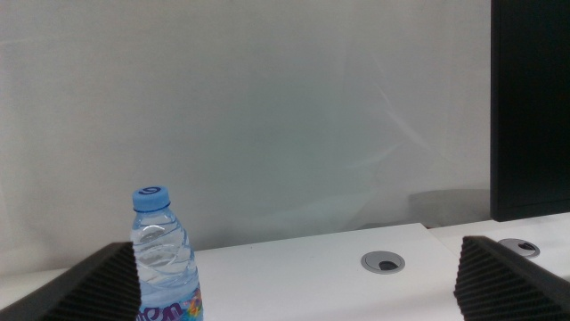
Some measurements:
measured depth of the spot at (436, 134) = 66.2 cm.
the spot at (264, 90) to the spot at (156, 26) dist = 16.7 cm.
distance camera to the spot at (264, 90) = 58.2 cm.
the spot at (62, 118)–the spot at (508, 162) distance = 54.8 cm.
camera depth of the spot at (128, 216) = 59.5 cm.
